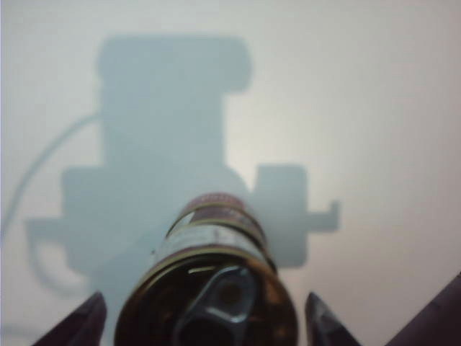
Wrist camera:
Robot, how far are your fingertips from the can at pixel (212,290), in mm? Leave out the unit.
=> 7
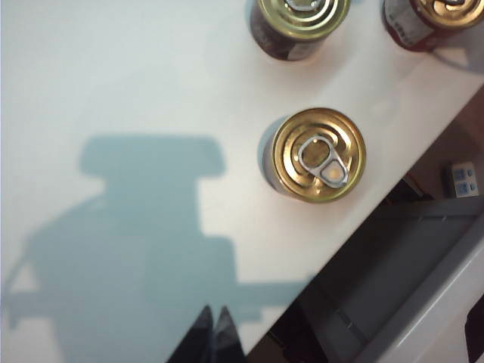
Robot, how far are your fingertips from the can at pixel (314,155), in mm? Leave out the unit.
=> 122
